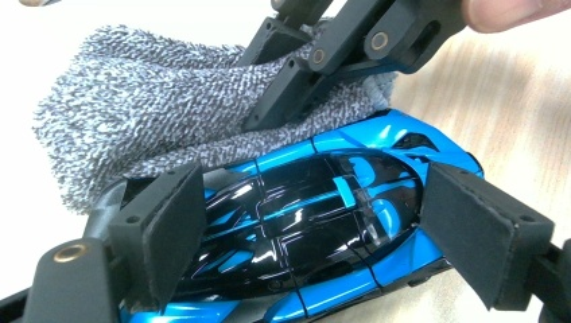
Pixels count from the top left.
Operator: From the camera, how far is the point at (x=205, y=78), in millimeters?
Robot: ~117 mm
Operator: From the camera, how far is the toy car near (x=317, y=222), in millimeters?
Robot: ~92 mm
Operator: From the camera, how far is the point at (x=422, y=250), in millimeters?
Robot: ~93 mm
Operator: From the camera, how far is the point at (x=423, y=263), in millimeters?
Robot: ~92 mm
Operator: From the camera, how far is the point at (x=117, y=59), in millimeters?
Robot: ~122 mm
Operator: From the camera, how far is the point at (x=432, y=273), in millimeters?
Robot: ~96 mm
